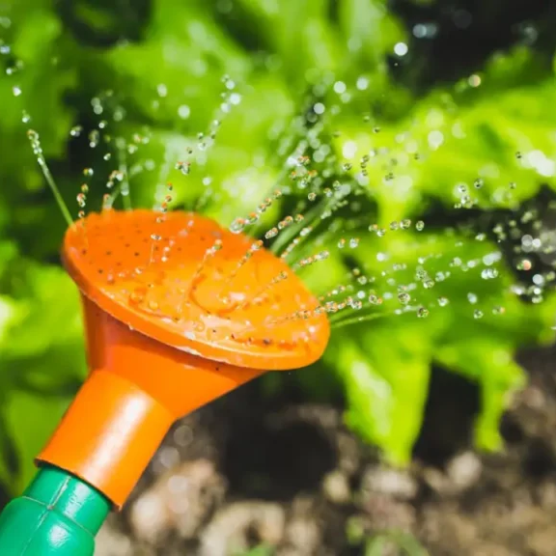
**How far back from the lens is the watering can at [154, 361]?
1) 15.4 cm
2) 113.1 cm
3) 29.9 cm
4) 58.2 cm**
3

